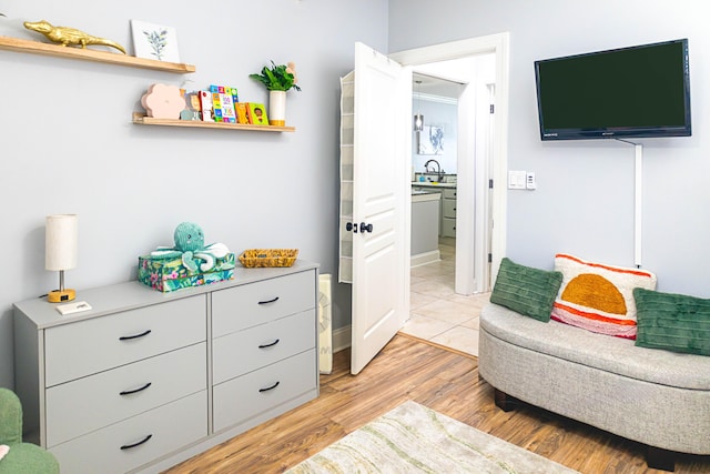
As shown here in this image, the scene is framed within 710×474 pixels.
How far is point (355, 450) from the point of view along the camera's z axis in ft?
7.92

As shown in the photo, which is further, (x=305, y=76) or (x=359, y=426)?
(x=305, y=76)

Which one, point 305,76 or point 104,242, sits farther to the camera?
point 305,76

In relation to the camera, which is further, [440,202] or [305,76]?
[440,202]

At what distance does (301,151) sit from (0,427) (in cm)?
219

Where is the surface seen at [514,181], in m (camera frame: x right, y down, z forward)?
(1.00, -0.35, 3.25)

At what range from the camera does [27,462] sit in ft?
5.00

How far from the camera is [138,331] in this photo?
2150 mm

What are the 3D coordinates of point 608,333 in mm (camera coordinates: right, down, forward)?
(1280, 487, 2615)

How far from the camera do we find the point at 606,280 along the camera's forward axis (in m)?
2.72

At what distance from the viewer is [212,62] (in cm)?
277

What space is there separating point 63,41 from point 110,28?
278 millimetres

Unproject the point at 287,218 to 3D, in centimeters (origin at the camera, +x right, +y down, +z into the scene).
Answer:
(-42, -12, 328)

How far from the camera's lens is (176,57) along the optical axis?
101 inches

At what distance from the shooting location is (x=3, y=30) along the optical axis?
82.0 inches

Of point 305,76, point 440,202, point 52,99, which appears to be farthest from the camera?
point 440,202

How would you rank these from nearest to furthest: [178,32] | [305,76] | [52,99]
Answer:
[52,99], [178,32], [305,76]

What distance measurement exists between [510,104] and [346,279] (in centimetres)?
151

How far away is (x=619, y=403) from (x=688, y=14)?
1.91 meters

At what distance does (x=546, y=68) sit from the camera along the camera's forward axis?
2.85 metres

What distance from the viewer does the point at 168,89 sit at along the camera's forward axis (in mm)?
2484

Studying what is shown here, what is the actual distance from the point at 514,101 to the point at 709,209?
1.22 metres

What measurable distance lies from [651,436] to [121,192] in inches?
104
